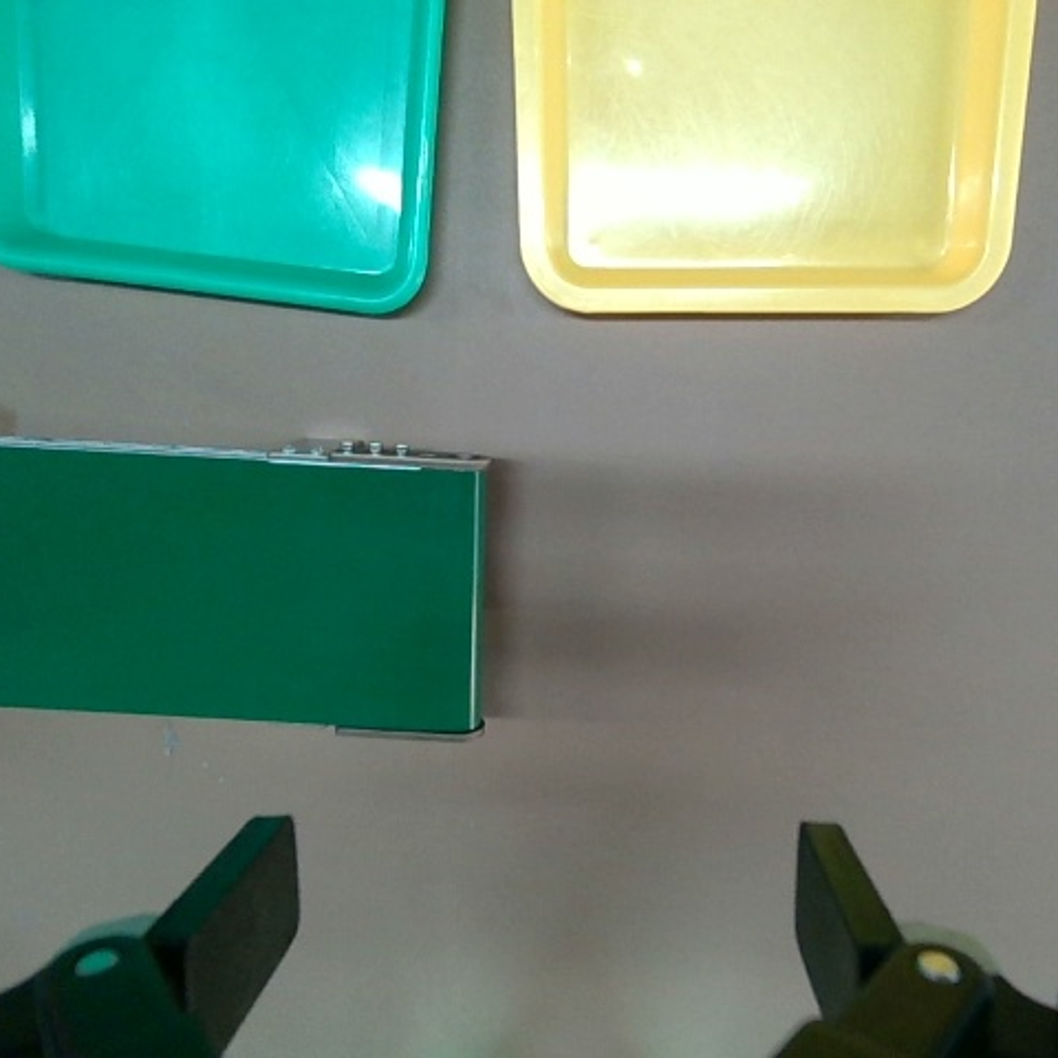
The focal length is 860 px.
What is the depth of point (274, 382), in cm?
50.1
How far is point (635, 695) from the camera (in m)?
0.55
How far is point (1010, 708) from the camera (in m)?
0.55
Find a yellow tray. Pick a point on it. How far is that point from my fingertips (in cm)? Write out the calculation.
Where the fingertips would meet: at (555, 843), depth ≈ 16.4 cm
Yellow tray: at (730, 155), depth ≈ 47.0 cm
Ahead = object depth − fingertip depth = 47.0 − 16.4 = 30.6 cm
Right of the fingertips ≈ 7.7 cm
Down from the fingertips ≈ -26.8 cm
Total distance = √(ahead² + right² + down²) = √(30.6² + 7.7² + (-26.8)²) = 41.4 cm
